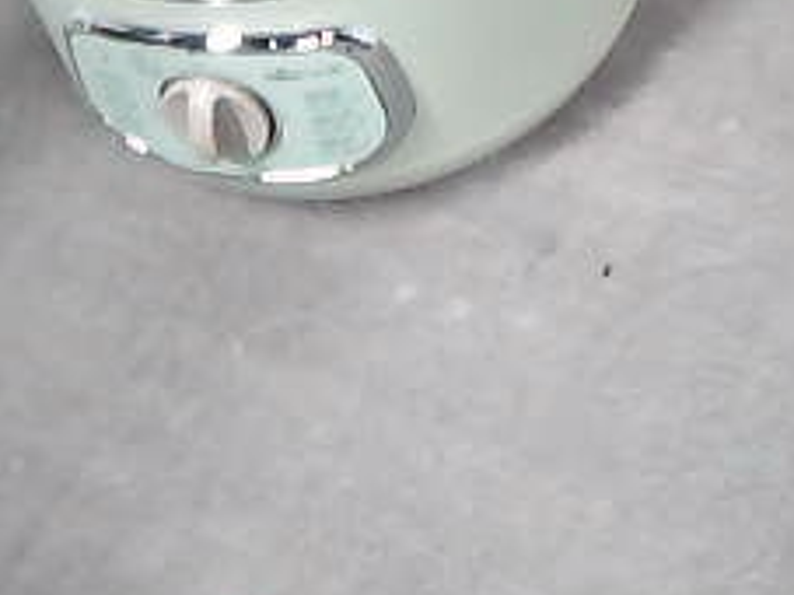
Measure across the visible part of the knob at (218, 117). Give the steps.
Actual size ≈ 3.8 cm
Endpoints: (179, 78), (256, 155)
Size in pixels = √((256 − 179)² + (155 − 78)²) = 109 px
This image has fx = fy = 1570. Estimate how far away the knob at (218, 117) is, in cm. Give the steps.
Depth = focal length × actual size ÷ size in pixels = 1570 × 3.8 ÷ 109 = 54.7 cm
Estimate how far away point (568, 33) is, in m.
0.55
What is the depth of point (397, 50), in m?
0.51
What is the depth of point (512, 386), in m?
0.55
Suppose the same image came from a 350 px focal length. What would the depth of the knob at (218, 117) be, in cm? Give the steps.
Depth = focal length × actual size ÷ size in pixels = 350 × 3.8 ÷ 109 = 12.2 cm
